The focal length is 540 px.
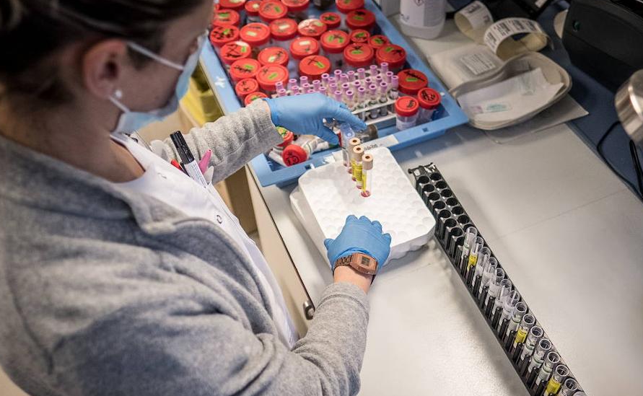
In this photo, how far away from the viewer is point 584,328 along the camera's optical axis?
925mm

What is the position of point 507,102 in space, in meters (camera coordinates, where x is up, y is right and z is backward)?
(0.24, 0.46, -1.32)

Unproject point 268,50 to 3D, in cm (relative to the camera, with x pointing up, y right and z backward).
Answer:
(39, -14, -146)

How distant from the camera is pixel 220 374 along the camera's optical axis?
1.89ft

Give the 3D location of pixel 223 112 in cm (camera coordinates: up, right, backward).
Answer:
(22, -26, -145)

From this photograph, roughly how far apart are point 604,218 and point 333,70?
0.77m

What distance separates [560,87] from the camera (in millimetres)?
1259

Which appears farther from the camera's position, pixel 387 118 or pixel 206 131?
pixel 387 118

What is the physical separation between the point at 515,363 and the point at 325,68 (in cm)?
87

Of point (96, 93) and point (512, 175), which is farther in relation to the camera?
point (512, 175)

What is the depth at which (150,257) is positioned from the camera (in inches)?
22.7

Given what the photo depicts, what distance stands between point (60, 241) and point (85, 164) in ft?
0.35

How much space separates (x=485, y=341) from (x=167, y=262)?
0.60m

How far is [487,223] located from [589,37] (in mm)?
528

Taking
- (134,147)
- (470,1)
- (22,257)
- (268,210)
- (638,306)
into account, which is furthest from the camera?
(470,1)

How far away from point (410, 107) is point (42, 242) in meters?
0.90

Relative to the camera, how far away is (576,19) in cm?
124

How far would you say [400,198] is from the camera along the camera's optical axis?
109 centimetres

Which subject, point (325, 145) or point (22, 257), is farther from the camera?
point (325, 145)

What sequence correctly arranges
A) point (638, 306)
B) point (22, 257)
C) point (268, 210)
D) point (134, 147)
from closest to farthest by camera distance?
point (22, 257) → point (134, 147) → point (638, 306) → point (268, 210)

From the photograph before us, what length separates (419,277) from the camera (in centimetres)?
103

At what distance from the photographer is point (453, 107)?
4.24 ft

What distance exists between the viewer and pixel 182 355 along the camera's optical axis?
549mm
